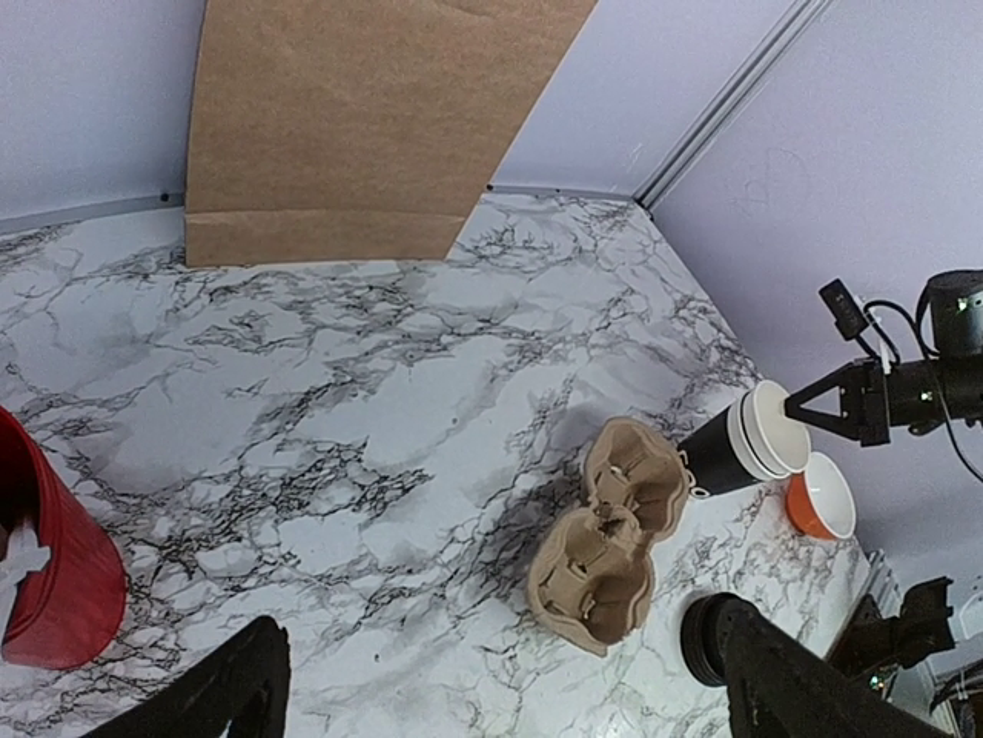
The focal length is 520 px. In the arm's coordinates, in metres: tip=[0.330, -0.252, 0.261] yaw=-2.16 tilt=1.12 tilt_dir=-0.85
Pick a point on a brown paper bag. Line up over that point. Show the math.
Brown paper bag: at (357, 122)
Spot straight below the gripper: (323, 677)
Gap right in the image: about -0.066 m (measured parallel to the ground, though from here the point appears right of the landing spot)
Gap up in the image: about 0.333 m
Image right, in the arm's axes = (cos(yaw), sin(yaw)) = (cos(-2.16), sin(-2.16)) = (-0.556, -0.831)
Image up, in the arm's axes = (-sin(yaw), cos(yaw)) = (0.831, -0.556)
Move = gap right * image right + gap up * image up = -0.066 * (-0.556, -0.831) + 0.333 * (0.831, -0.556) = (0.313, -0.130) m
New position = tip + move = (0.330, -0.252) + (0.313, -0.130) = (0.643, -0.382) m
Length of the move = sqrt(0.313^2 + (-0.130)^2) = 0.339 m
Already lined up (within 0.02 m)? 0.339 >= 0.02, so no
